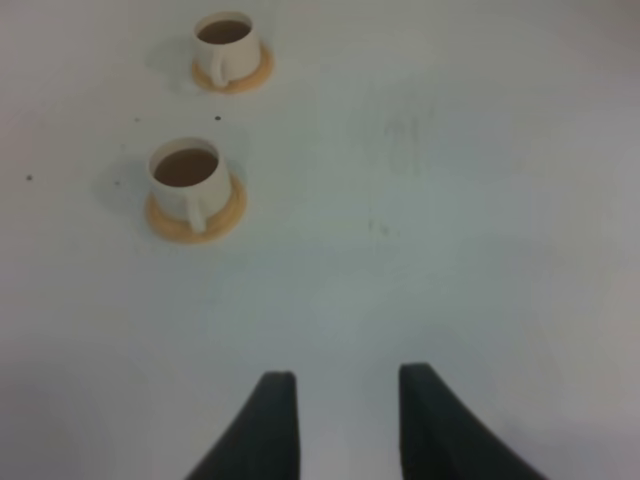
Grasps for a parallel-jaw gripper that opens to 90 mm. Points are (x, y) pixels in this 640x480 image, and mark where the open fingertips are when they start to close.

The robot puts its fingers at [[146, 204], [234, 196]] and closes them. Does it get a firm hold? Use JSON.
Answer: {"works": true}

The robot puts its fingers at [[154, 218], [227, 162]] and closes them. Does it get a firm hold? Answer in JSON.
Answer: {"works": true}

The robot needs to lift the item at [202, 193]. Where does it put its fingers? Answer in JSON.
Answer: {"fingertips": [[141, 201], [242, 175]]}

